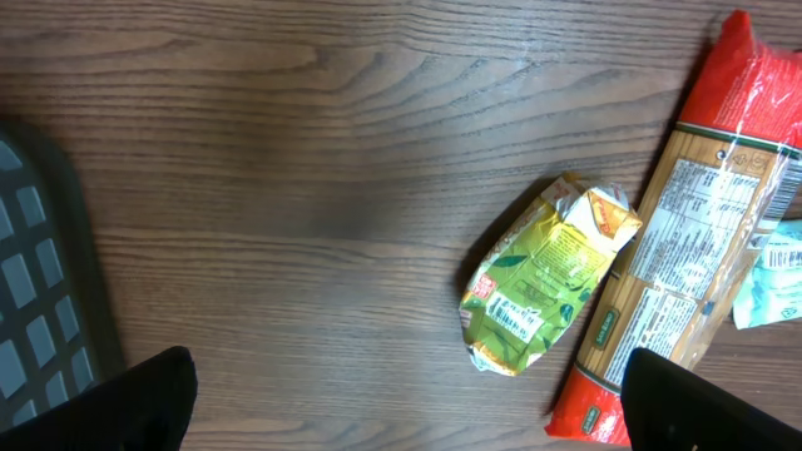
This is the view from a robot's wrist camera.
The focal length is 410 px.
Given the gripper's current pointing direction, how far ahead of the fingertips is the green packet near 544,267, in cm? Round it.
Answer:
14
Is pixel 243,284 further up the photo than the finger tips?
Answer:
yes
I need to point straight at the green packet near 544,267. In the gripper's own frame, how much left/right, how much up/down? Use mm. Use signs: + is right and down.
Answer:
(85, 57)
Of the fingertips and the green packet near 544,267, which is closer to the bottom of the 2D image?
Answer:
the fingertips
